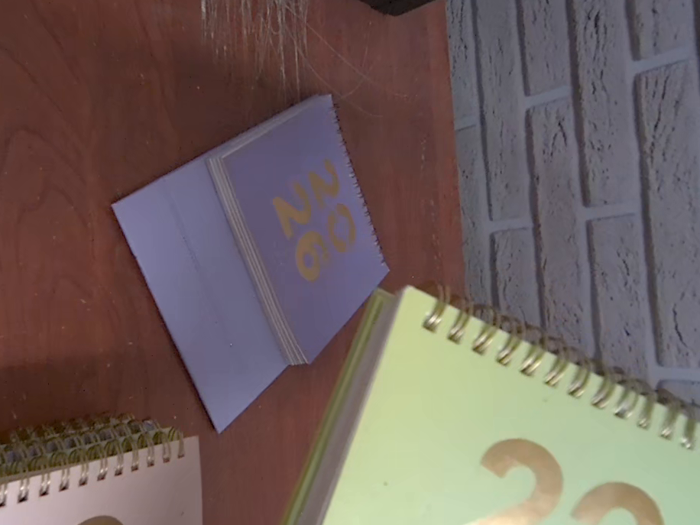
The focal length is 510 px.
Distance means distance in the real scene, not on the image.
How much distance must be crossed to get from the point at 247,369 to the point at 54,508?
6.67 inches

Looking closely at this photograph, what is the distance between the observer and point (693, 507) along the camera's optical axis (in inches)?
7.45

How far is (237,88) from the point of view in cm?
35.4

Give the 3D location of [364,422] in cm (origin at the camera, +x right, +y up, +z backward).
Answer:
(0.2, -4.1, -14.6)

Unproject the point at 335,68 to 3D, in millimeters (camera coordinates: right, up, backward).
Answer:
(-17, 153, -445)

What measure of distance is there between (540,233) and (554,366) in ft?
1.518

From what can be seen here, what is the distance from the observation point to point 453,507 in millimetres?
159

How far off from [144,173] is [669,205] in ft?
1.554

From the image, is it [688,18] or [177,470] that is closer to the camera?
[177,470]

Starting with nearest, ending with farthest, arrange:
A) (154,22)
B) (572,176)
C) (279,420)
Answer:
(154,22), (279,420), (572,176)

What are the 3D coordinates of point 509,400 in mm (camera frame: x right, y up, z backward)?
(43, -37, -164)

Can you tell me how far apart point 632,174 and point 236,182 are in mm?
404

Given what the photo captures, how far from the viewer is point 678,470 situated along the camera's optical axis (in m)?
0.186

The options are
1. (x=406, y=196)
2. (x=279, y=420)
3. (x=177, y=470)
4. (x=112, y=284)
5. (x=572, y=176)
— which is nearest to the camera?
(x=177, y=470)

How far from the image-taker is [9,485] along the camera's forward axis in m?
0.164

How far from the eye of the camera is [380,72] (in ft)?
1.629

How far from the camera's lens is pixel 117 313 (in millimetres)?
267

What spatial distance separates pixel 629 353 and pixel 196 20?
1.598ft

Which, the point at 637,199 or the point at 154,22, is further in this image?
the point at 637,199

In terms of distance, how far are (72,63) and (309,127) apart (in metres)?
0.180

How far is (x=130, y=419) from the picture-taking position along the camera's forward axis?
0.241 m

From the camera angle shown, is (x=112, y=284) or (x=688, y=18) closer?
(x=112, y=284)

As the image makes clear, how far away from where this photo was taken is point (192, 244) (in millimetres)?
309
